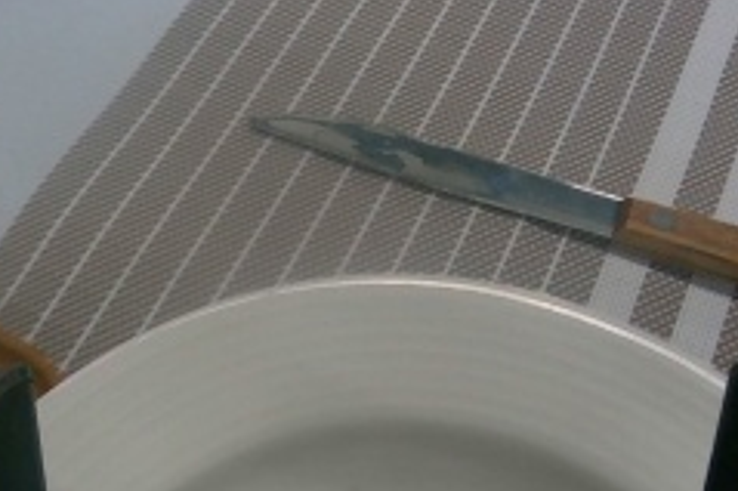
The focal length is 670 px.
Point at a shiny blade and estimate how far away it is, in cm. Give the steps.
Location: (449, 171)
Edges: (272, 117), (618, 221)
Size in the image = sqrt((618 - 272)**2 + (221 - 117)**2) = 361 px
Actual size ~ 10.4 cm
Depth = focal length * actual size / size in the image = 670 * 10.4 / 361 = 19.3 cm
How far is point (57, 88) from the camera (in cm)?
20.9
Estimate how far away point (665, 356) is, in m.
0.13
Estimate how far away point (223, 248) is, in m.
0.19
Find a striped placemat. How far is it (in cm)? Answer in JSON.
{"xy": [690, 91], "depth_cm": 20.4}
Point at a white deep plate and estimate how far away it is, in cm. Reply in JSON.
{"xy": [378, 467], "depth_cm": 14.4}
